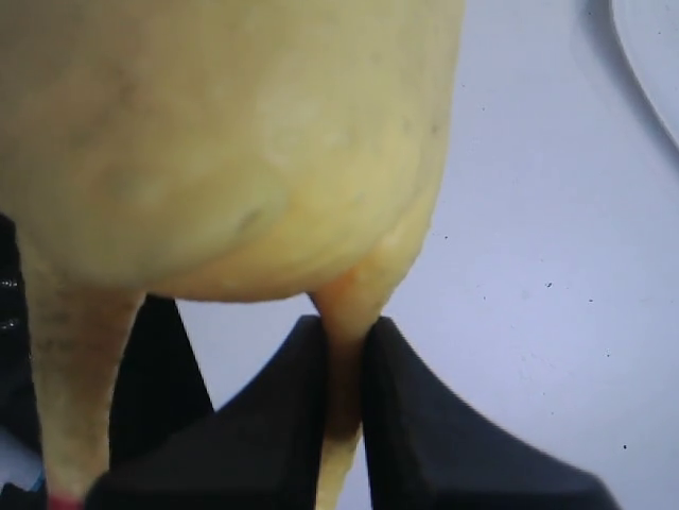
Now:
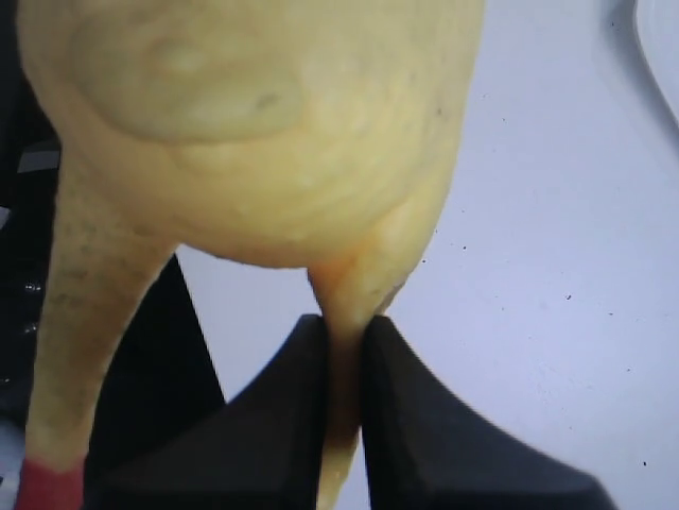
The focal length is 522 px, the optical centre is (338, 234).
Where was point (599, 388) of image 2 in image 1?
[580, 374]
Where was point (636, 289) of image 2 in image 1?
[615, 277]
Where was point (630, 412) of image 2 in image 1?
[611, 397]
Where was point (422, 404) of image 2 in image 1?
on the gripper
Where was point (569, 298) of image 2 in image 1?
[549, 285]
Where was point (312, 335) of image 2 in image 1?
on the gripper
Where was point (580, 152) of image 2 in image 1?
[560, 142]
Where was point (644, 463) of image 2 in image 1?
[624, 446]
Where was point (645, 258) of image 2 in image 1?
[624, 246]
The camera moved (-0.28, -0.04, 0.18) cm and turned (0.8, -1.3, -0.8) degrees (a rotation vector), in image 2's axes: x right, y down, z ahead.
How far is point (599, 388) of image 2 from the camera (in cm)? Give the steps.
Same point in image 1: (580, 374)
Lens distortion: small
Without the rotation = (580, 374) rotated by (-0.8, 1.3, 0.8) degrees = (593, 387)
Parallax in x = 593 - 599 = -6 px, too small to triangulate
Depth by eye: about 35.5 cm
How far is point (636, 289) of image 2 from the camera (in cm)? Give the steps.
Same point in image 1: (615, 277)
Lens distortion: small
Without the rotation = (615, 277) rotated by (-0.8, 1.3, 0.8) degrees = (630, 289)
Parallax in x = 630 - 636 = -6 px, too small to triangulate
Depth by eye: about 35.4 cm
